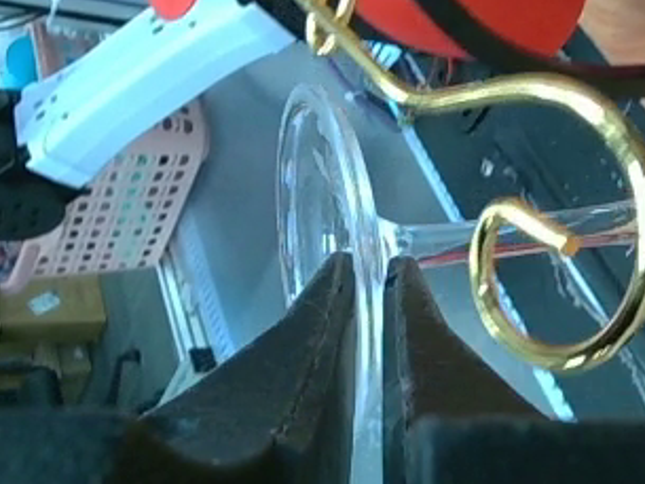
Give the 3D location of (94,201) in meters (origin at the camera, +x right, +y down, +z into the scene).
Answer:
(-0.235, -0.043, 0.880)

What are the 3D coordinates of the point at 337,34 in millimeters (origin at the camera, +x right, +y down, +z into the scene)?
(4, -51, 201)

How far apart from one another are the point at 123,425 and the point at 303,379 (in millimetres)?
55

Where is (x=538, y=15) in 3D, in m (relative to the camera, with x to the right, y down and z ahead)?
(0.088, -0.093, 0.324)

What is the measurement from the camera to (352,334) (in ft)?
0.382

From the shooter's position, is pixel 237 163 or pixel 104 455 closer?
pixel 104 455

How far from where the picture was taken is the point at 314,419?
3.16 inches

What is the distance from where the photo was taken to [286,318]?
11.4 cm

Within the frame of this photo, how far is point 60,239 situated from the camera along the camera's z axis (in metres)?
0.907

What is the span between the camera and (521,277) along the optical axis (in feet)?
1.624

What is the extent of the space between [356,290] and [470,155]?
41.4cm

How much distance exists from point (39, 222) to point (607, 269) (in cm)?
38.7

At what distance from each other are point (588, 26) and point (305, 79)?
0.325 meters

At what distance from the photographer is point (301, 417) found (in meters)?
0.081

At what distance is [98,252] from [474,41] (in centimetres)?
77.2

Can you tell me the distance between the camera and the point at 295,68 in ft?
2.439

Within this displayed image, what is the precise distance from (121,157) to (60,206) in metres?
0.257

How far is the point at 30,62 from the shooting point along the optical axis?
0.800 m

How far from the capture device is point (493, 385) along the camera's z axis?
89 millimetres
